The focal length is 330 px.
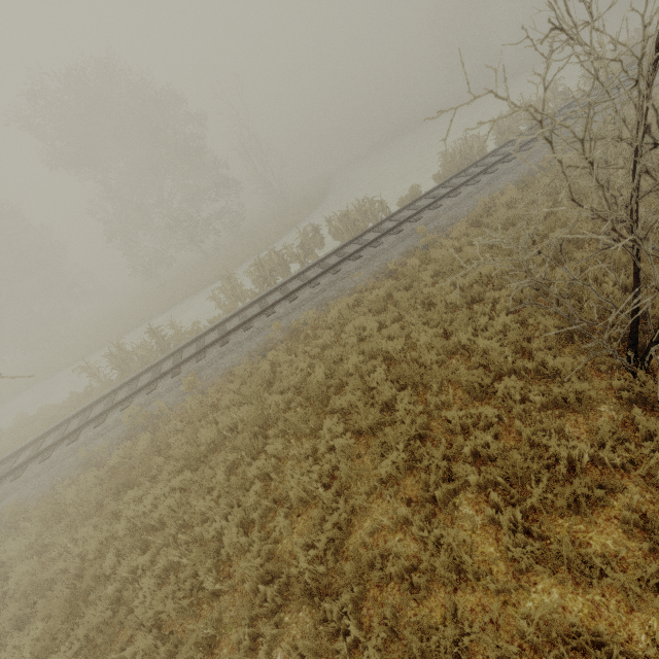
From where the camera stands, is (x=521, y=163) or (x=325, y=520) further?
(x=521, y=163)

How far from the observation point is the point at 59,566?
698 cm

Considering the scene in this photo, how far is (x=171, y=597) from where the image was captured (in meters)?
5.24

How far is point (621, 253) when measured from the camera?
6.43m

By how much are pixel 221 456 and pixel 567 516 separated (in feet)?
21.0

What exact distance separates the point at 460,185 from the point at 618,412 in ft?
38.3

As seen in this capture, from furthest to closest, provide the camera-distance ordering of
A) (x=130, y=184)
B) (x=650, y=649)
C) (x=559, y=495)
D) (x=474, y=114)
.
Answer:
(x=474, y=114) → (x=130, y=184) → (x=559, y=495) → (x=650, y=649)

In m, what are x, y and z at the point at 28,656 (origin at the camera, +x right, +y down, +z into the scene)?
(-4.87, 5.29, 5.33)

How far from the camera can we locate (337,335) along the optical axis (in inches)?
387

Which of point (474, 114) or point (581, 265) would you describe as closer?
point (581, 265)

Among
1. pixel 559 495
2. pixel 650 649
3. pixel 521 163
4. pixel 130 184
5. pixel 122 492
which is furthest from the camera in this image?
pixel 130 184

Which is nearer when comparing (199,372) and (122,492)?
(122,492)

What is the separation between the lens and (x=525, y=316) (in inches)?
266

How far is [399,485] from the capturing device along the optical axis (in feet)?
17.7

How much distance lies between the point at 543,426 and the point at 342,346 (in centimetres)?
555

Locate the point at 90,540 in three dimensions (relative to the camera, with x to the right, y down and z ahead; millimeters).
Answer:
(-5228, 4598, 7195)

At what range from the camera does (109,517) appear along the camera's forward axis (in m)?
7.58

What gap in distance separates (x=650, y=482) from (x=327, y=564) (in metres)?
4.26

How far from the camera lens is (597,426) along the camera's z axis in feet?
14.7

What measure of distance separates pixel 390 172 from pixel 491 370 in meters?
27.9

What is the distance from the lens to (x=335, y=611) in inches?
162
